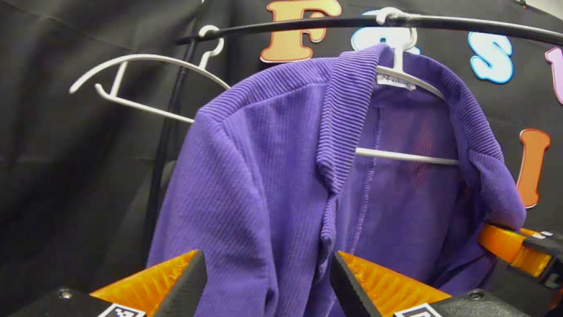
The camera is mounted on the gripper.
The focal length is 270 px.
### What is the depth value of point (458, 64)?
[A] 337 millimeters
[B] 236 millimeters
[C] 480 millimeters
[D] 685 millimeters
[D]

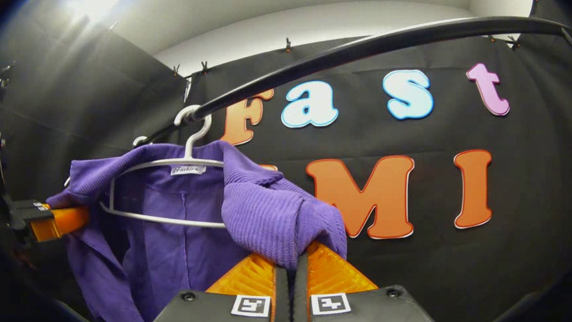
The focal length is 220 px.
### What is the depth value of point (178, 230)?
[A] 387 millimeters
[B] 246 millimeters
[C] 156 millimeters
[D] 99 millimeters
[B]

